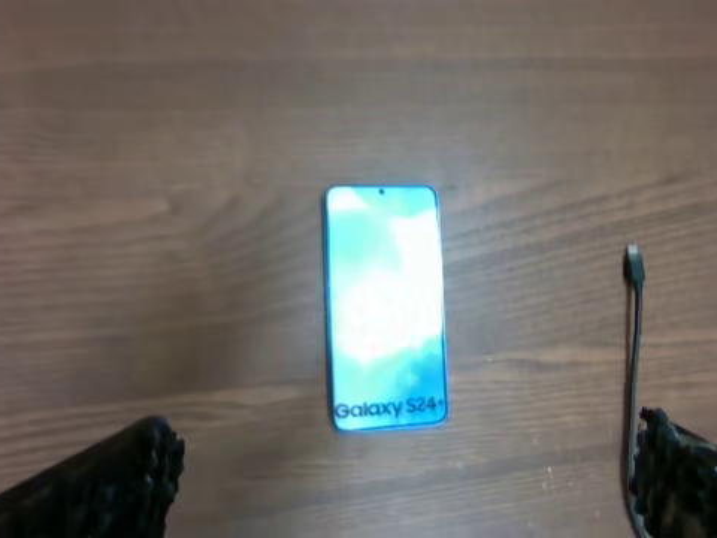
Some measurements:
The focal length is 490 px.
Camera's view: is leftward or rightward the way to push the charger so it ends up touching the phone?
Leftward.

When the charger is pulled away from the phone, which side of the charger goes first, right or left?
Right.

